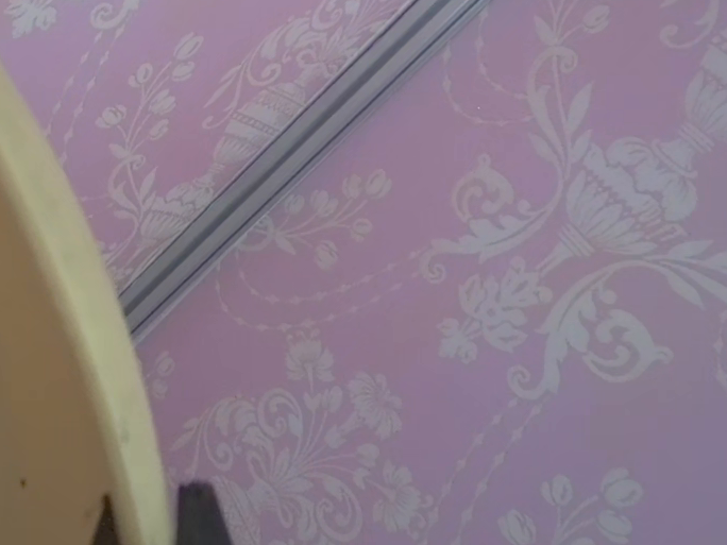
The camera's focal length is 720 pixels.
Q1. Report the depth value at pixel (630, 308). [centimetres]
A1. 59.7cm

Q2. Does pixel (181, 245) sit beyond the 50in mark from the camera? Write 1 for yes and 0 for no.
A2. 0

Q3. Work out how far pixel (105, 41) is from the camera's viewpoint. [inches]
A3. 17.0in

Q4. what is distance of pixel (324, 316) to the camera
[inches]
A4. 26.8in

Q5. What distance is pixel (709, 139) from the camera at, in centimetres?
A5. 58.1cm

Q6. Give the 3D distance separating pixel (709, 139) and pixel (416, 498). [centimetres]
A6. 32.9cm

